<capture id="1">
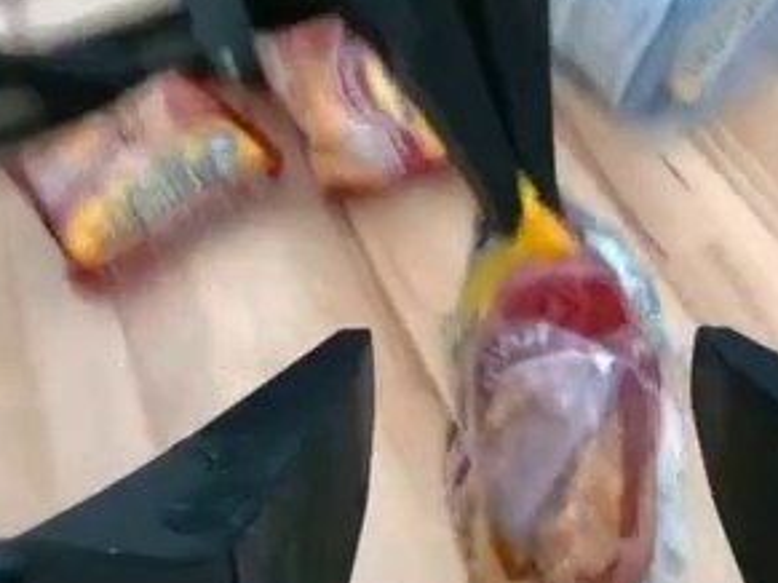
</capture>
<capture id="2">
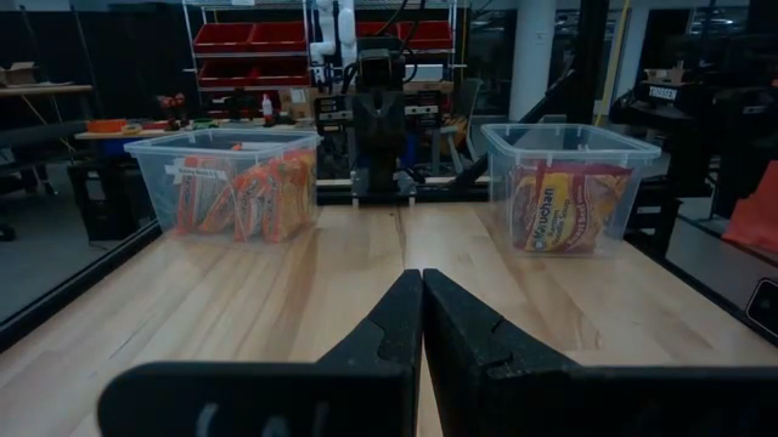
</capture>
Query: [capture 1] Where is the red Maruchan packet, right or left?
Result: Left.
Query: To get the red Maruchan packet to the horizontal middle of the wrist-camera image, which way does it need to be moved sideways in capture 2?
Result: Left.
